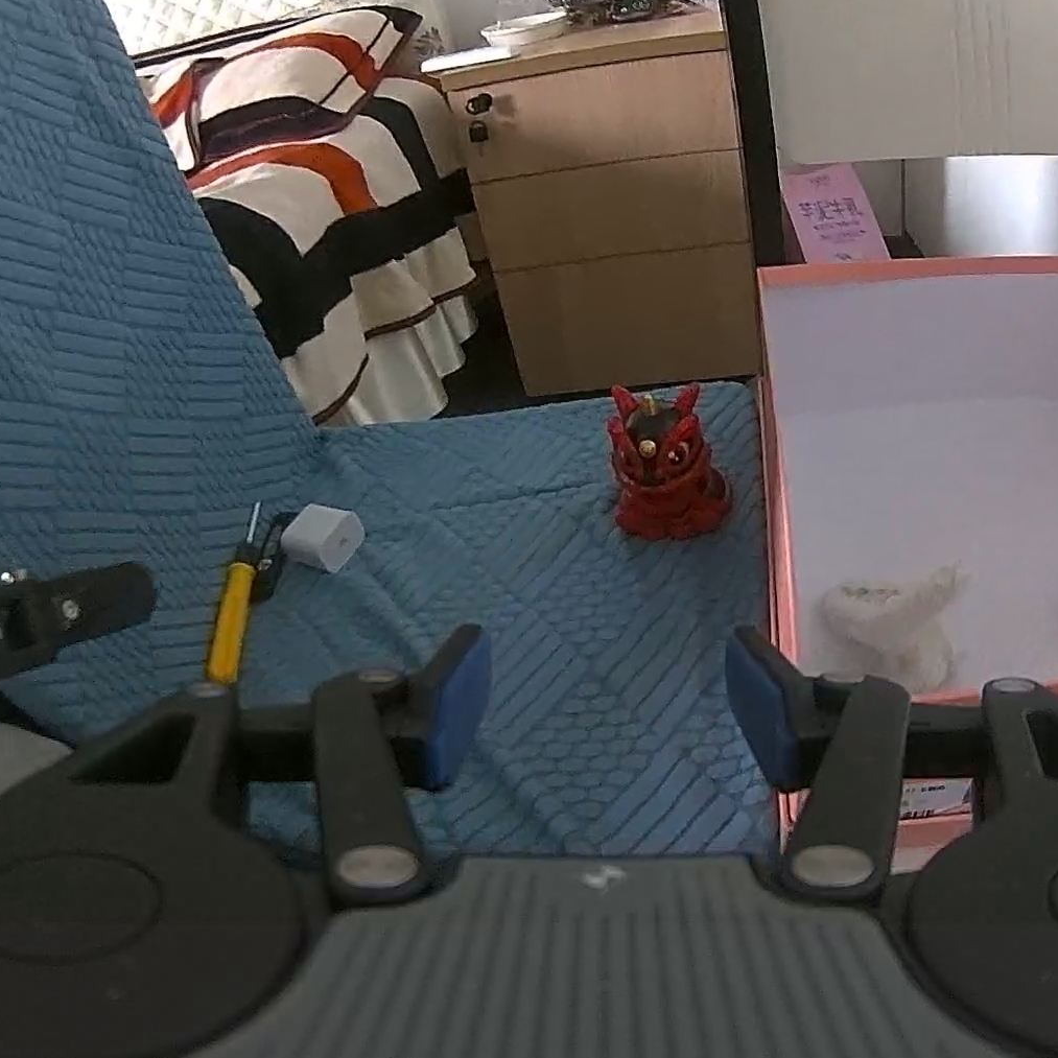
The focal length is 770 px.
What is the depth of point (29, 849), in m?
0.048
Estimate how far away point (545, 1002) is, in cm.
4.3
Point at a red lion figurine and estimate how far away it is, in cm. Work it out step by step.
Location: (673, 493)
Edge pixels: (612, 465), (710, 458)
Apparent size = sqrt((710 - 612)^2 + (465 - 458)^2) = 98 px
Real size: about 5.8 cm
Distance = focal length * real size / apparent size = 770 * 5.8 / 98 = 45.6 cm
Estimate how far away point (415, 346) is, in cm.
97.9
